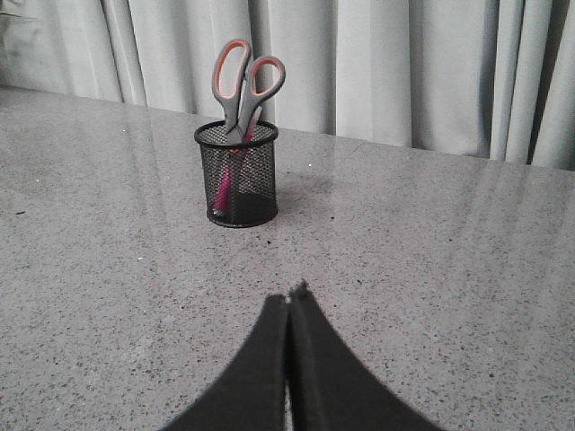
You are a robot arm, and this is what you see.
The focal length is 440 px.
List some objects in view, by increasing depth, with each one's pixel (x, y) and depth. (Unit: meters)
1. black mesh pen holder: [239, 179]; 0.462 m
2. grey and orange scissors: [237, 106]; 0.477 m
3. pink pen: [220, 206]; 0.478 m
4. white curtain: [494, 79]; 0.627 m

